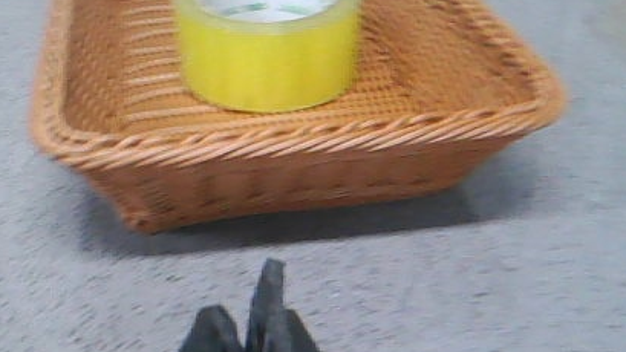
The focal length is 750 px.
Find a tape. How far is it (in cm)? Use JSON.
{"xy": [270, 29], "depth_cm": 40.1}
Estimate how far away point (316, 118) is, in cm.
42.5
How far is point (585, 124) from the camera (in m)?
0.435
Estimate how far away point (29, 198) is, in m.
0.389
